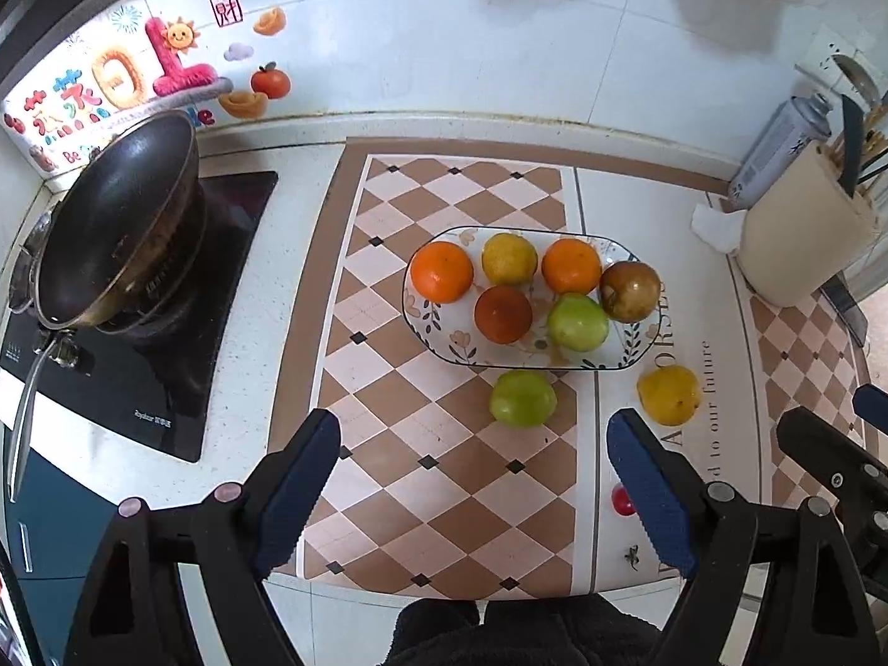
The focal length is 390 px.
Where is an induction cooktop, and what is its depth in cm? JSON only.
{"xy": [154, 393], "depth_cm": 34.4}
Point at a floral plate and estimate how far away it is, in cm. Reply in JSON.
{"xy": [638, 348], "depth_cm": 37.7}
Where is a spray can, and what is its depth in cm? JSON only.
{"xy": [776, 144], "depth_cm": 38.0}
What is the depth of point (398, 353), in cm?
38.9
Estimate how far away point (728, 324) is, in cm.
41.9
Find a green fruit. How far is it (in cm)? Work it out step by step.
Position in the image: (523, 398)
Edges: (489, 399), (556, 399)
Size in pixels = 556 - 489 = 67 px
Actual size ≈ 6.1 cm
Depth = focal length · actual size / size in pixels = 390 · 6.1 / 67 = 35.5 cm
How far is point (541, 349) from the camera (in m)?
0.385
